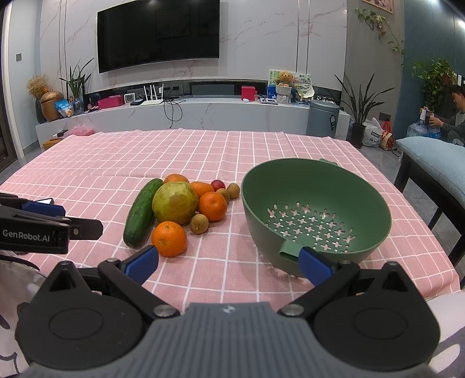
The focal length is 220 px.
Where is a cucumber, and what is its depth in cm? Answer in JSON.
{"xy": [141, 217], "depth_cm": 27.3}
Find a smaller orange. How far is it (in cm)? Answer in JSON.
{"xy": [168, 236], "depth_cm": 24.2}
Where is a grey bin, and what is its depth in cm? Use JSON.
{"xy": [323, 114], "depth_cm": 139.4}
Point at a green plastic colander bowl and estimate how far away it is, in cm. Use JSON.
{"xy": [298, 202], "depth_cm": 33.2}
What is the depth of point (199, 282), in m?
0.228
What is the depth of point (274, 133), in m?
0.662
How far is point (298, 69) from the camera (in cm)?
162.6
